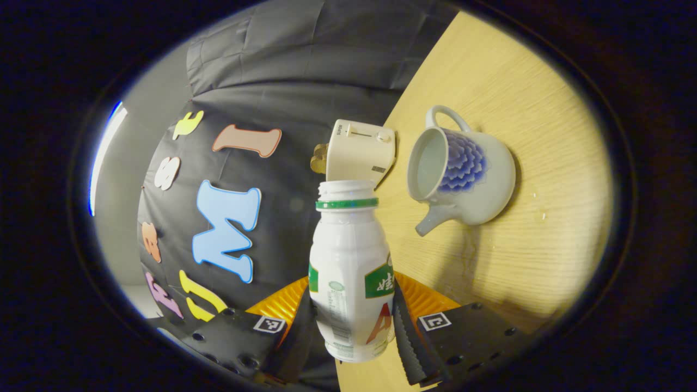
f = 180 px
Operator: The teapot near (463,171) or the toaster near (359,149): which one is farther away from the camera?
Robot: the toaster
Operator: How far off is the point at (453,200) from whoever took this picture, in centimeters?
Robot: about 10.2cm
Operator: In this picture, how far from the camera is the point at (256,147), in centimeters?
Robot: about 59.8cm
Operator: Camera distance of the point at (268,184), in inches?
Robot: about 22.5in
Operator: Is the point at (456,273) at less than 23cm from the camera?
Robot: yes
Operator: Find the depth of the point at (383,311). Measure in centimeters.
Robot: about 9.1cm
